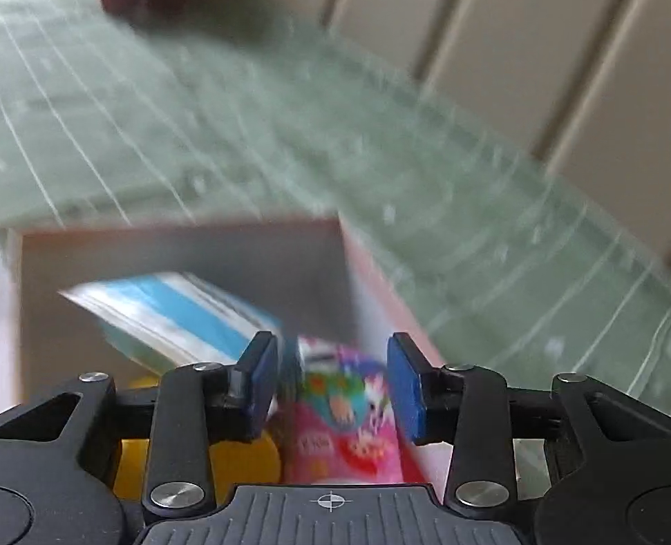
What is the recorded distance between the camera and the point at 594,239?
1.645 ft

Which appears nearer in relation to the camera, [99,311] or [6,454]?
[6,454]

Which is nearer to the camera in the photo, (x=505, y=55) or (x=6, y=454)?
(x=6, y=454)

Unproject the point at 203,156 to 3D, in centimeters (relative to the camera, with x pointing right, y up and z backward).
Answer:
(-11.7, 10.2, -44.2)

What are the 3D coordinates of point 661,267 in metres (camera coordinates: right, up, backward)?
(0.335, -0.003, -0.459)

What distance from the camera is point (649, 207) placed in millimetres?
456

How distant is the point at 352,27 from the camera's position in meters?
0.658

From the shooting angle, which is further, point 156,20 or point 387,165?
point 156,20

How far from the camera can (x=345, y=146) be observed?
526 millimetres

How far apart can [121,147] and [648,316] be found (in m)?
0.518

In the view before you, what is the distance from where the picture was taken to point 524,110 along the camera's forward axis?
0.525m

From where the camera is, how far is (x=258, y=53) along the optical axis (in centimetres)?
67.2

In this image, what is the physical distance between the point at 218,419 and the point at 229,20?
0.801 meters

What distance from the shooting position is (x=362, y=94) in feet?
2.098

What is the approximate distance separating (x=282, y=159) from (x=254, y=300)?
200mm

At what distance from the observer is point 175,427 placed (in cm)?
8.0

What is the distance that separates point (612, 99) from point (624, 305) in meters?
0.208
